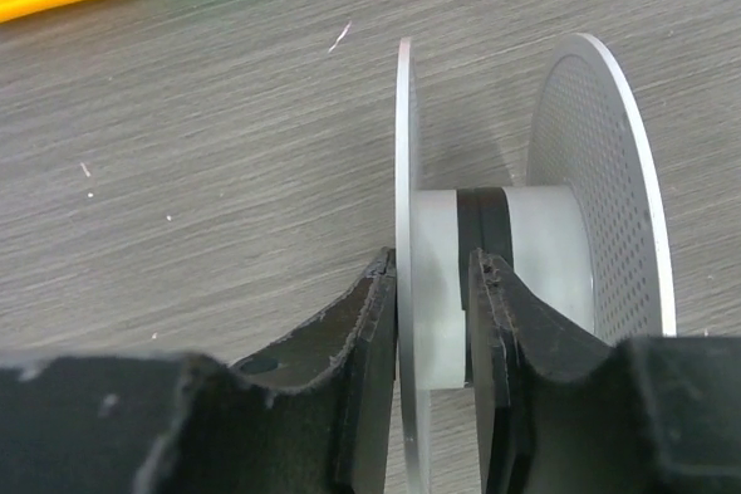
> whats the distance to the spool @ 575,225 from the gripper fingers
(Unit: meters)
0.065 meters.
